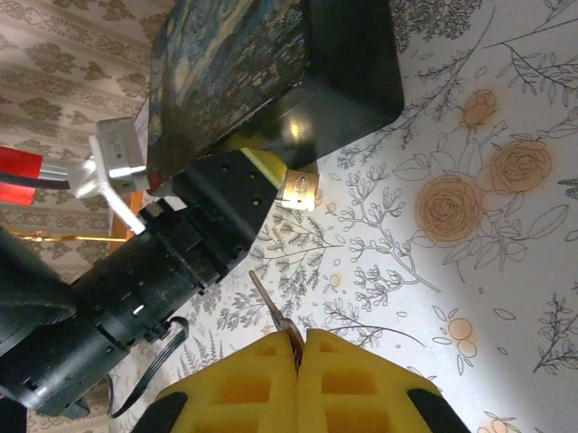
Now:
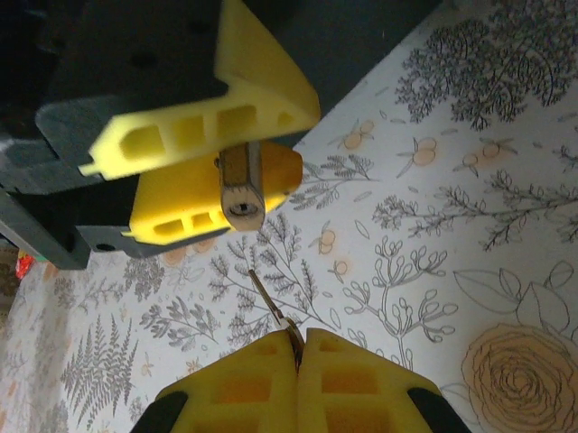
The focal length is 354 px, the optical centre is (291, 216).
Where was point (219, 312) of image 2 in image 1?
[269, 283]
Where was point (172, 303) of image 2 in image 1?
[234, 300]
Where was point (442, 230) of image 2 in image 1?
[378, 151]
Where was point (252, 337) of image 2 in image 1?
[295, 285]
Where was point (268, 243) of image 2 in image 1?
[282, 219]
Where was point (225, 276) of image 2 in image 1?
[263, 258]
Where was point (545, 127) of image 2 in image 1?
[406, 65]
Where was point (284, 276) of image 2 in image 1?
[300, 234]
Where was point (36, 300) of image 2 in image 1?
[128, 369]
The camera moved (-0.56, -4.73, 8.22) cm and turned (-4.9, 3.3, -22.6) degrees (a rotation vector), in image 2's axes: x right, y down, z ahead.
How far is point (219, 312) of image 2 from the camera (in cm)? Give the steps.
Match in image 1: (269, 283)
Lens distortion: small
With the camera's turn undone = (269, 283) rotated by (4.9, -3.3, 22.6) degrees = (231, 236)
Disparity in y = 236 − 312 = -76 px
Pixels from centre = 236 − 216 = 20 px
Depth = (focal length × move down − pixels from centre × move ahead) / disparity = (354 × (-4.73) − 20 × 8.22) / (-76) = (-1674.42 − 164.4) / (-76) = -1838.82 / (-76) = 24.2 cm
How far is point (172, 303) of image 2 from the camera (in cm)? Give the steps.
Match in image 1: (234, 300)
Lens distortion: small
With the camera's turn undone = (234, 300) rotated by (4.9, -3.3, 22.6) degrees = (192, 238)
Disparity in y = 238 − 303 = -65 px
Pixels from centre = 238 − 216 = 22 px
Depth = (focal length × move down − pixels from centre × move ahead) / disparity = (354 × (-4.73) − 22 × 8.22) / (-65) = (-1674.42 − 180.84) / (-65) = -1855.26 / (-65) = 28.5 cm
